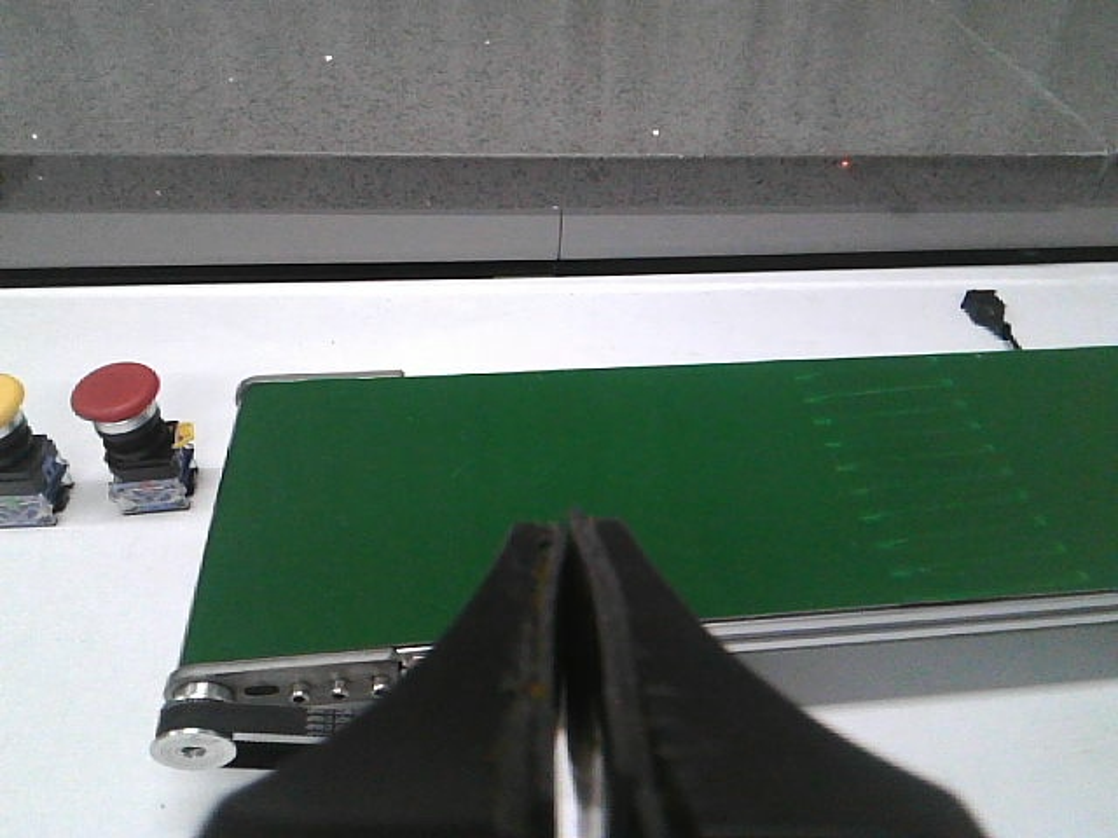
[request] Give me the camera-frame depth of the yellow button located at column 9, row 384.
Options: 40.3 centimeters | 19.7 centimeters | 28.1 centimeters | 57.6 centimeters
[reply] 40.3 centimeters
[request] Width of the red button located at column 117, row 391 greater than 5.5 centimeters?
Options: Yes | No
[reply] No
